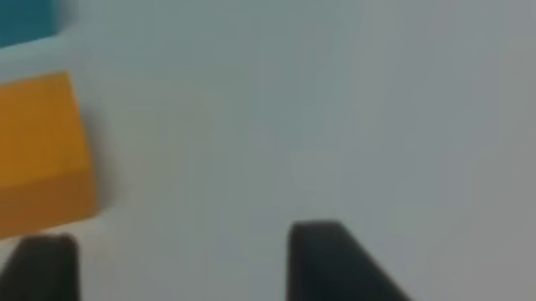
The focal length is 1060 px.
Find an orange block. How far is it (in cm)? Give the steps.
Position in the image: (27, 146)
Edge pixels: (13, 83), (45, 227)
Apparent size = √((45 − 13)² + (227 − 83)²) = 148 px
Real size ≈ 5.4 cm
Distance from the camera = focal length × real size ÷ apparent size = 1060 × 5.4 ÷ 148 = 38.7 cm
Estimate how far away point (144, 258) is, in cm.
39.1
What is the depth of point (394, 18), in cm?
46.3
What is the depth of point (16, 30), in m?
0.442
